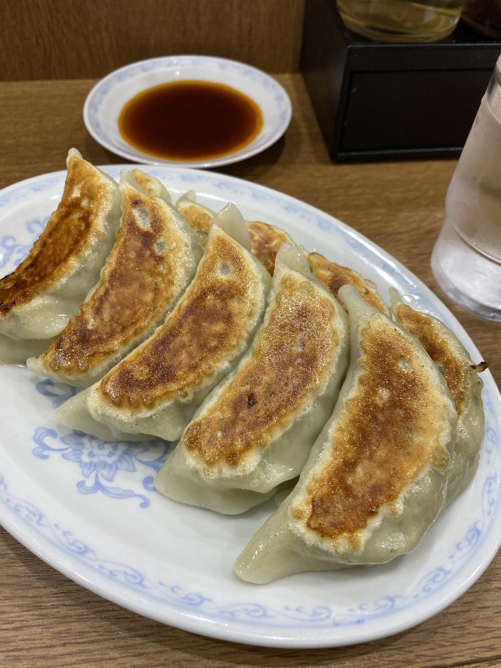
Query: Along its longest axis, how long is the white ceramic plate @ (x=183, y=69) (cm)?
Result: 11
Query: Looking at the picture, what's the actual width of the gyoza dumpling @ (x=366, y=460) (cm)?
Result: 4
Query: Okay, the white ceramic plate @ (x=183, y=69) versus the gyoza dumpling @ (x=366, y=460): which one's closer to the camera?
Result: gyoza dumpling
